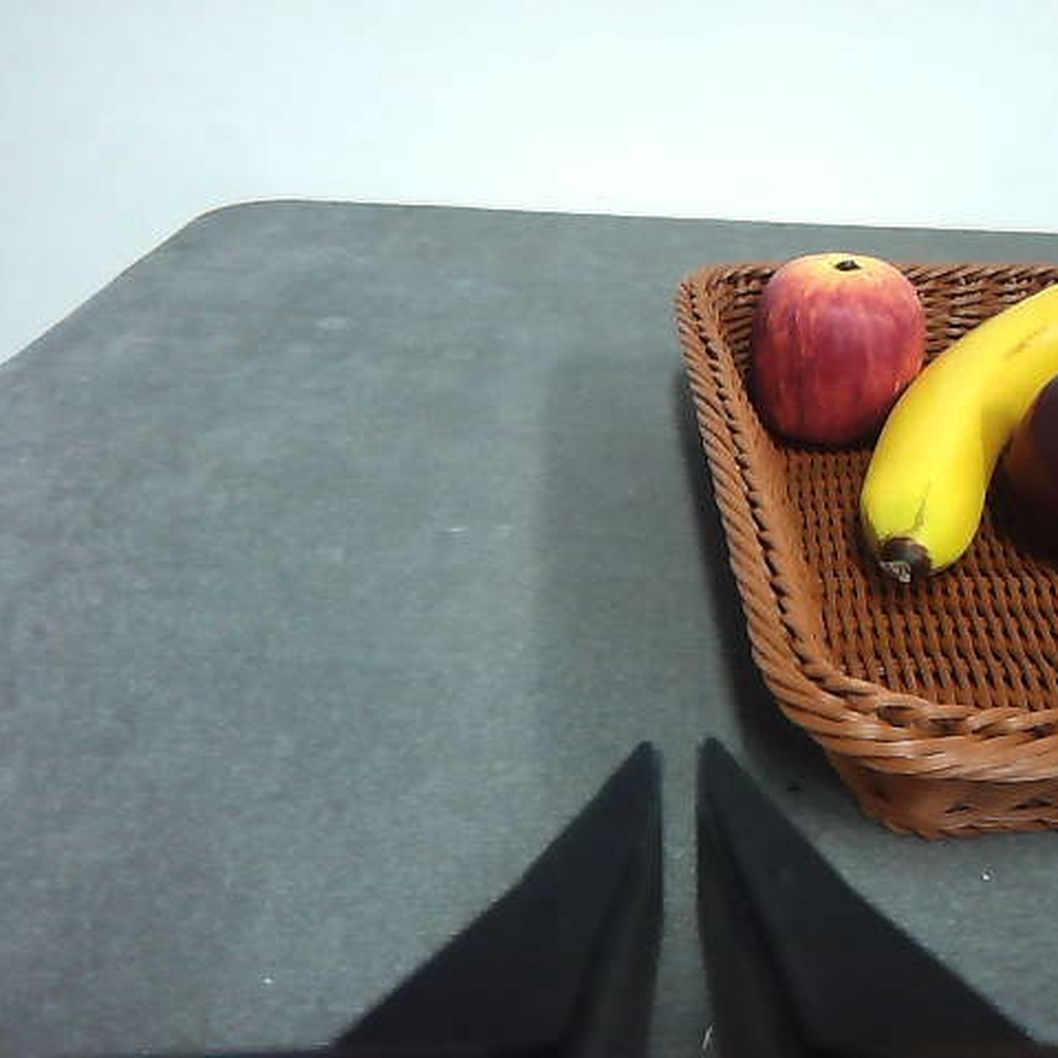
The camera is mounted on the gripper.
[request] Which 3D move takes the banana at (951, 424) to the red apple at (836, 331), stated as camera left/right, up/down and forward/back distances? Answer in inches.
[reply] left 1.4, up 1.5, forward 1.0
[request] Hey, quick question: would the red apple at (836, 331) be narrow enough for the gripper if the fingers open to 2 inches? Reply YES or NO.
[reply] NO
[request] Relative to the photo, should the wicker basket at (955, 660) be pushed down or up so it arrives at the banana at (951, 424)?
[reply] up
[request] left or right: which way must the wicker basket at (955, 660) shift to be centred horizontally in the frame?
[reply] left
